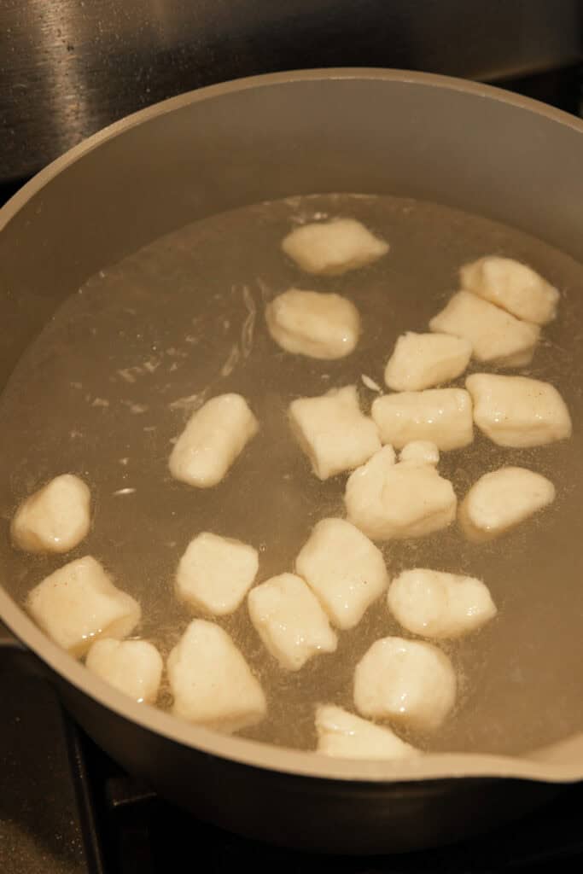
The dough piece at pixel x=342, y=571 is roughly 2.8 centimeters across.
